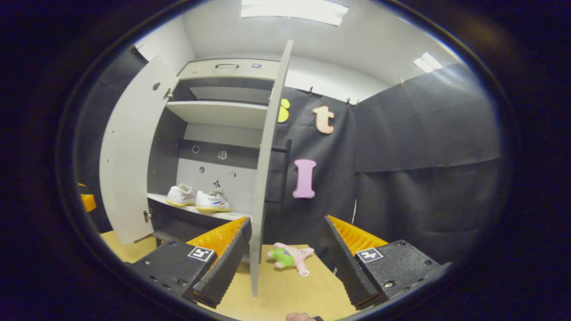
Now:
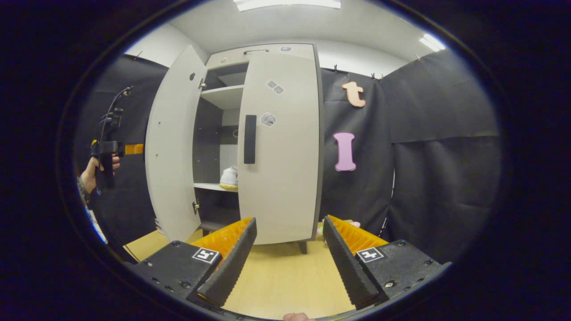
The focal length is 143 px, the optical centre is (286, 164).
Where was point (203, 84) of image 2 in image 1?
[170, 95]
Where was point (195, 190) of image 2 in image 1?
[148, 200]
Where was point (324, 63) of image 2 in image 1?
[300, 85]
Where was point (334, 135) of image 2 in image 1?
[295, 162]
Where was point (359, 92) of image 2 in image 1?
[329, 118]
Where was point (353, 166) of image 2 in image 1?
[312, 194]
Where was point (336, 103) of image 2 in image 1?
[302, 128]
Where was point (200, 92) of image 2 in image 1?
[165, 102]
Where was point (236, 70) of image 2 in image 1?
[206, 83]
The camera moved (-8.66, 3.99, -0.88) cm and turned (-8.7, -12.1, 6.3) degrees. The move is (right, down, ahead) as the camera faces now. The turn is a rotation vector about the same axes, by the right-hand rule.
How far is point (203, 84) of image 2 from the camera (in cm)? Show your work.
In image 1: (170, 95)
Lens distortion: too large to triangulate
Depth by eye: about 46.4 cm
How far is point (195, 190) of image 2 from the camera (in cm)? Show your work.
In image 1: (148, 200)
Lens distortion: too large to triangulate
Depth by eye: about 49.0 cm
